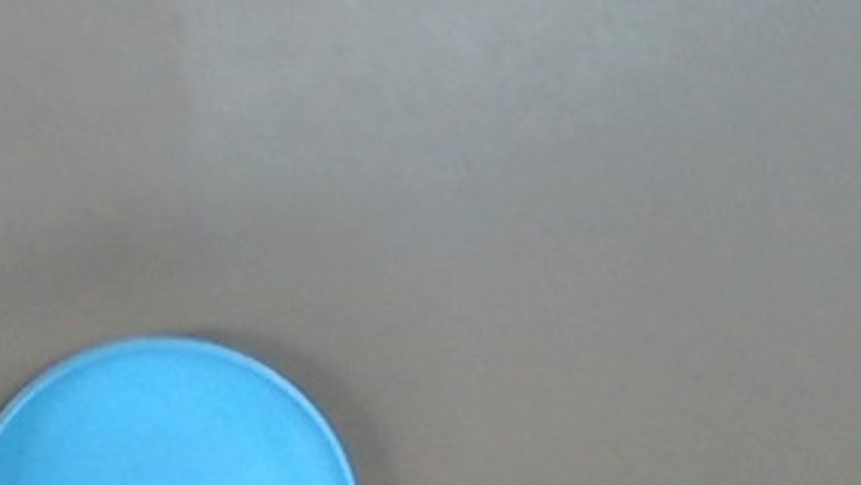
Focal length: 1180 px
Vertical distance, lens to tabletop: 59.2 cm.
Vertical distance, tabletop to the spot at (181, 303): 0.0 cm.
